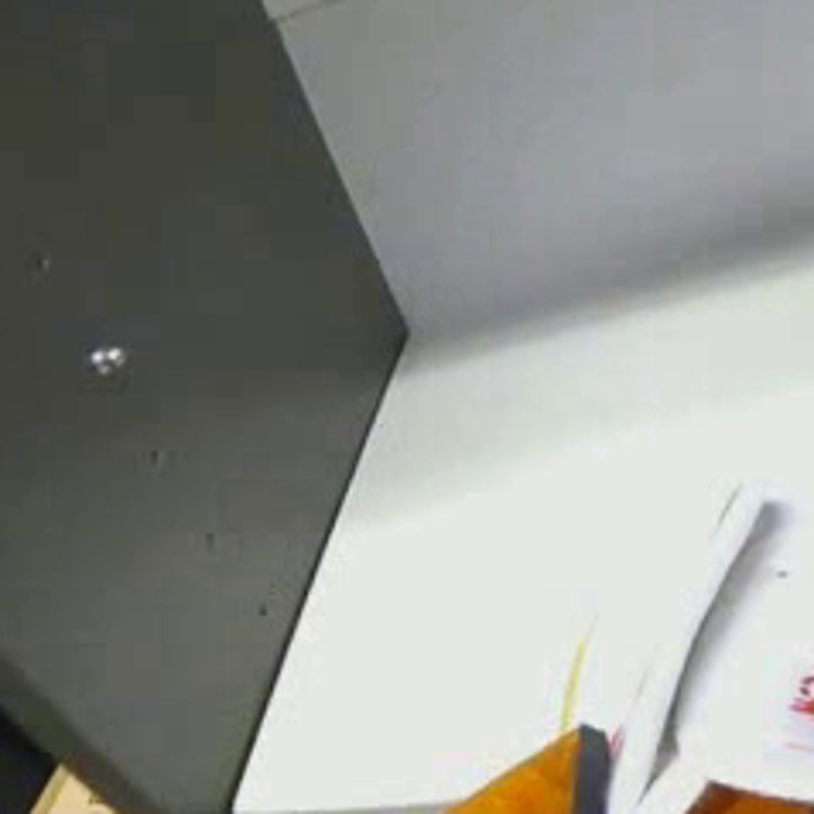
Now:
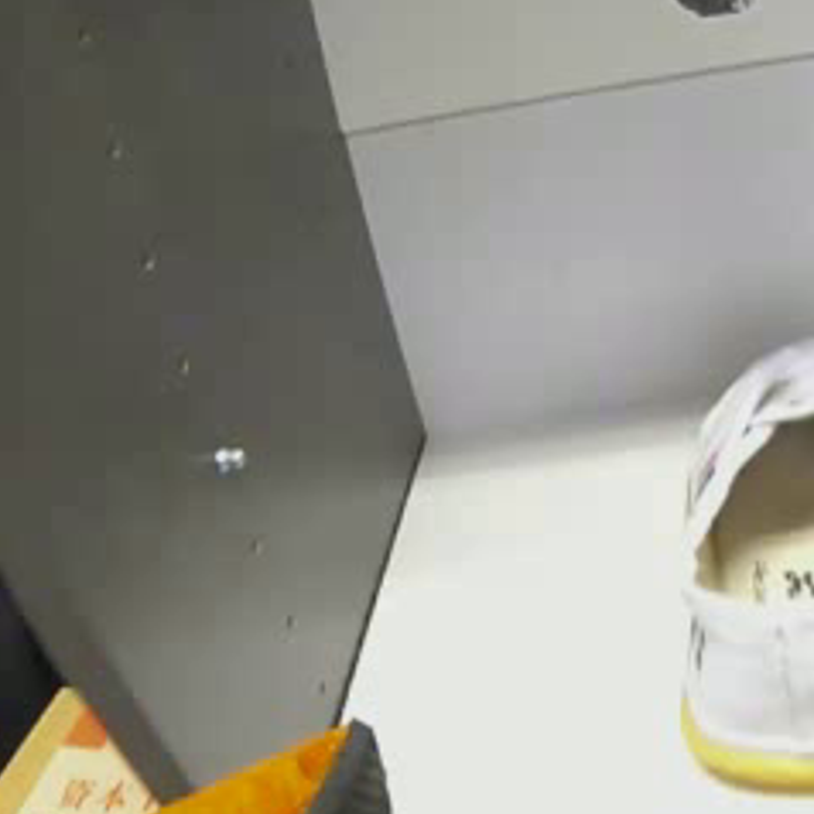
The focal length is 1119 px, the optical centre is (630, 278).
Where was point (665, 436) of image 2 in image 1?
[662, 303]
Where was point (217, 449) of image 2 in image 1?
[92, 358]
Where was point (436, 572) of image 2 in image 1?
[415, 475]
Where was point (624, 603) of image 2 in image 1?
[609, 490]
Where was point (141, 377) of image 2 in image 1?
out of view
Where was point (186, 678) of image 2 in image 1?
[83, 611]
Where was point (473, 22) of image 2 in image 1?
out of view
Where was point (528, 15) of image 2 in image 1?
out of view
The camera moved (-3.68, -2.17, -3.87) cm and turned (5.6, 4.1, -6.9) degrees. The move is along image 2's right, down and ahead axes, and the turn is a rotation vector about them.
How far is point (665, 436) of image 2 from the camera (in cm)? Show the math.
Match in image 1: (662, 303)
Lens distortion: too large to triangulate
Depth by eye ≈ 46.1 cm
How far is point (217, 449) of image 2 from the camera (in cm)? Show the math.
Match in image 1: (92, 358)
Lens distortion: too large to triangulate
Depth by eye ≈ 26.8 cm
